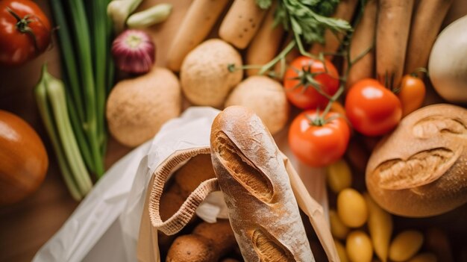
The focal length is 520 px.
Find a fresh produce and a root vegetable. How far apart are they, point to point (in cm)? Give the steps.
Fresh produce: at (63, 133), depth ~ 63.5 cm
Root vegetable: at (142, 106), depth ~ 62.3 cm
Gap in the image plane ~ 10.5 cm
Depth gap = 63.5 - 62.3 = 1.2 cm
Distance = sqrt(gap in the image plane**2 + depth gap**2) = sqrt(10.5**2 + 1.2**2) = 10.6 cm
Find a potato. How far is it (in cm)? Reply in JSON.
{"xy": [210, 73], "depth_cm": 62.0}
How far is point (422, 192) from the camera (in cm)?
56.8
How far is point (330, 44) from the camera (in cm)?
63.1
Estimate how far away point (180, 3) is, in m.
0.664
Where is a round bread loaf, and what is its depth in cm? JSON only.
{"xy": [422, 163], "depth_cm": 57.4}
